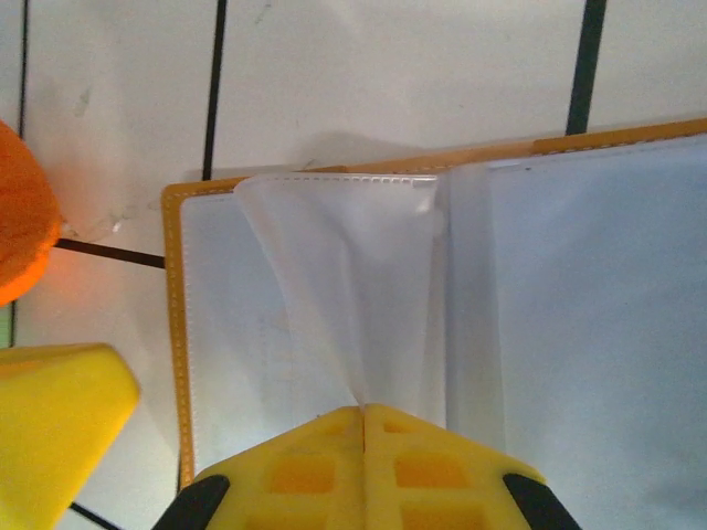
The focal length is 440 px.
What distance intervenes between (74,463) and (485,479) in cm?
7.9

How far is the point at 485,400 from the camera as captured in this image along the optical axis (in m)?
0.097

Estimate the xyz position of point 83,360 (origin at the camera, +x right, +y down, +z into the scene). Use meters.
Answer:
(-0.059, 0.020, 0.094)

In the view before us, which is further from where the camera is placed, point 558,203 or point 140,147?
point 140,147

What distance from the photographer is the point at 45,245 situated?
14.5 centimetres

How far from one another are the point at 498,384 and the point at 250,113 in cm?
9.8

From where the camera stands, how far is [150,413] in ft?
0.483

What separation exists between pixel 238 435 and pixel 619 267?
11.0cm

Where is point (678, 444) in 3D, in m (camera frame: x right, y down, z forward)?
(0.062, 0.033, 0.082)

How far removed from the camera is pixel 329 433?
7.8 cm

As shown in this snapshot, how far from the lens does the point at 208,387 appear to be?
0.135m

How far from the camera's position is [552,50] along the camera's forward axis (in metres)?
0.091

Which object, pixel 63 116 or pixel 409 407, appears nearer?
pixel 409 407

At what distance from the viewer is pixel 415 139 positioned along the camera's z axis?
104mm

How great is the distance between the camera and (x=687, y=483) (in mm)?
82

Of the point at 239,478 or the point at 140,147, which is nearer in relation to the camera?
the point at 239,478

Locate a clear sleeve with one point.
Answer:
(343, 287)

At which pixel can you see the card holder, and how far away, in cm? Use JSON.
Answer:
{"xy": [574, 298], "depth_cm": 8.9}

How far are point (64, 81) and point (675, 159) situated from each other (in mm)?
192
